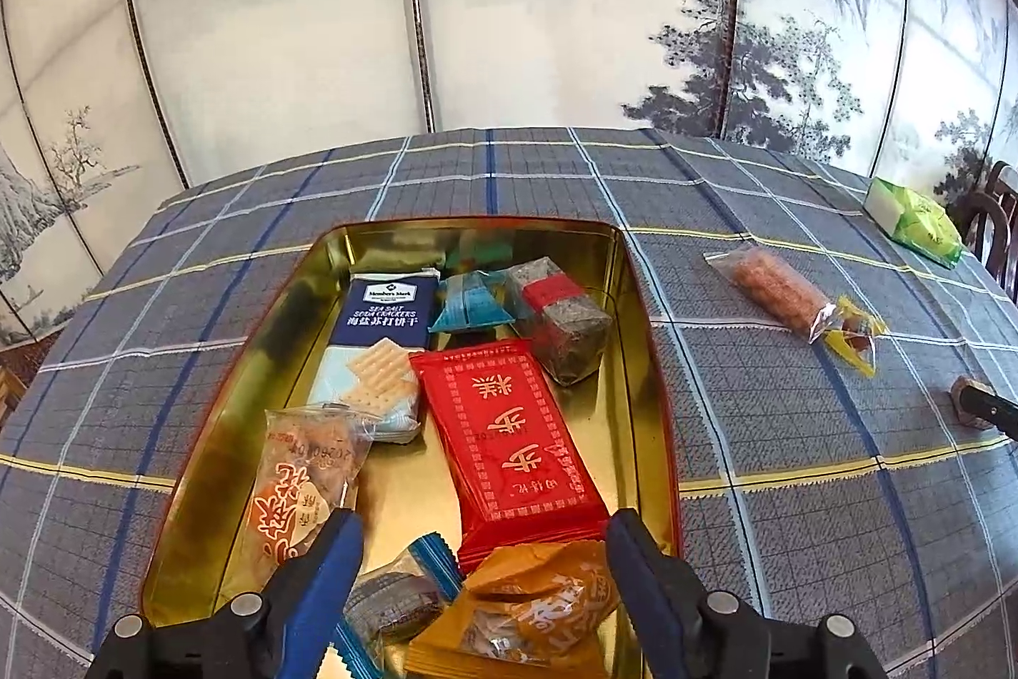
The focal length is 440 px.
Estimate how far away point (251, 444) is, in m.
0.186
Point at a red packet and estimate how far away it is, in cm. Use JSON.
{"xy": [509, 437], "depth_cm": 18.1}
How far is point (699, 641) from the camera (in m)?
0.065
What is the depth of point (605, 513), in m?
0.166
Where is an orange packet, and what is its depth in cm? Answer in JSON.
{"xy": [531, 617], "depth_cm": 11.6}
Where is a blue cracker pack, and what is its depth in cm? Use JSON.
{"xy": [388, 309], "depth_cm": 23.4}
